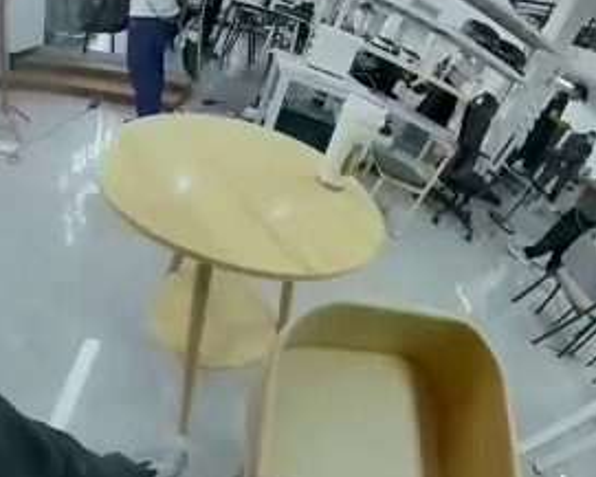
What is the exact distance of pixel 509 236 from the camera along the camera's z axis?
12.125ft

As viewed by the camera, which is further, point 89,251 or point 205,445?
point 89,251

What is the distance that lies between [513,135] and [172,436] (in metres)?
3.757

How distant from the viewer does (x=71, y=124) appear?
2.174m

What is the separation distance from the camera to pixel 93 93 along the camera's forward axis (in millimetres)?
2619

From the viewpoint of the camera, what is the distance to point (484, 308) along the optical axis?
212.3 centimetres

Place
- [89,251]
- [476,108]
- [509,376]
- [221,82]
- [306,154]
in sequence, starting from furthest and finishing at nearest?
1. [221,82]
2. [476,108]
3. [509,376]
4. [89,251]
5. [306,154]

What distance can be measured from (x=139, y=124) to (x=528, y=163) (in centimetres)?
451.0

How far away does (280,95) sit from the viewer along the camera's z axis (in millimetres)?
1954

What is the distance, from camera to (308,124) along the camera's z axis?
2.215 m

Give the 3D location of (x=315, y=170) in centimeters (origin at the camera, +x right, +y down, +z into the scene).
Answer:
(4.2, -16.3, 81.2)

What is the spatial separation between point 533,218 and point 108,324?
555.5 centimetres

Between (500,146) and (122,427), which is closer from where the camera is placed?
(122,427)

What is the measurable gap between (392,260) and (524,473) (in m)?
1.414

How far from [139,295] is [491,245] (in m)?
3.232

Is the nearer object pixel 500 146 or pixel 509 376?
pixel 509 376

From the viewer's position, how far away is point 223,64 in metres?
3.833

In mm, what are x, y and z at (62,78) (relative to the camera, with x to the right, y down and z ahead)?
(-2071, -1598, 2612)

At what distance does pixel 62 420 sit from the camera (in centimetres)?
71.9

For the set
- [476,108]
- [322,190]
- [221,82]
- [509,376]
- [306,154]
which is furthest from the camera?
[221,82]

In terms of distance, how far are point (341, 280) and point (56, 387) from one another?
4.533 ft

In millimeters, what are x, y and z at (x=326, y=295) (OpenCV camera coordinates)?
(141, 273, 1594)

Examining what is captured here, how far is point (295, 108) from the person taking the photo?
2217mm
